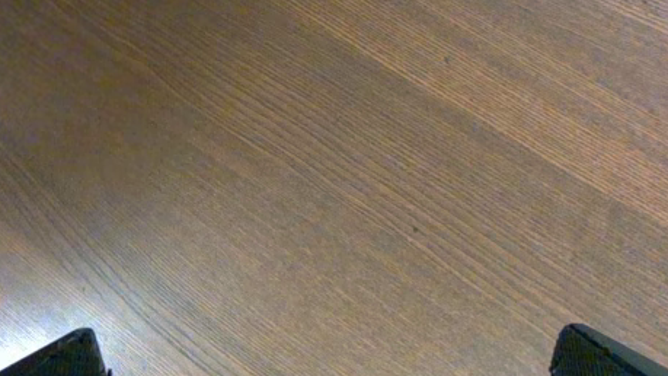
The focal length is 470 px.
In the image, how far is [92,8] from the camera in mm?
413

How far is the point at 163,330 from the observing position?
1.206 feet

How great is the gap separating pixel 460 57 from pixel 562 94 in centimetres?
7.7

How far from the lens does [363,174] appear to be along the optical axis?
0.36m

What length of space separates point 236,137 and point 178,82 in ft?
0.23

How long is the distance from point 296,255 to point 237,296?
0.180ft

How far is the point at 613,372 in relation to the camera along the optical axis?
0.250 ft

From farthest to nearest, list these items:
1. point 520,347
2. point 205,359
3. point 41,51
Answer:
point 41,51 → point 205,359 → point 520,347

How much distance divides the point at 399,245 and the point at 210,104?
0.19m

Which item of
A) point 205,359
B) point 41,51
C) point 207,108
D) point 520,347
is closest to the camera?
point 520,347

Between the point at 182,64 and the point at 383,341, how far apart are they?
27.2 centimetres

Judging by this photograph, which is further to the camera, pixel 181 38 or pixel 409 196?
pixel 181 38

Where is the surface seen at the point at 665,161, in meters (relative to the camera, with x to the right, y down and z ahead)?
(0.228, -0.019, 0.321)

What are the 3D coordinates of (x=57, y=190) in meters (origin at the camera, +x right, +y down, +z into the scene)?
(-0.234, 0.002, 0.397)

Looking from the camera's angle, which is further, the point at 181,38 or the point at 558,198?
the point at 181,38

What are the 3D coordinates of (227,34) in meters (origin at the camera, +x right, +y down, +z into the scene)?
(-0.087, -0.127, 0.388)

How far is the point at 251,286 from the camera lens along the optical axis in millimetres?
360

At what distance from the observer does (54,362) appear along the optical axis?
0.08 m

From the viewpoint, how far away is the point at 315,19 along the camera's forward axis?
37.7 cm

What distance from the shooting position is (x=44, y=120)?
0.41m

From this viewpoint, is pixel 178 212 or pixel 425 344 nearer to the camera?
pixel 425 344

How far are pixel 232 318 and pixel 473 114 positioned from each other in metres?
0.24

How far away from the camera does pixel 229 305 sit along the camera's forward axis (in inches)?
14.21
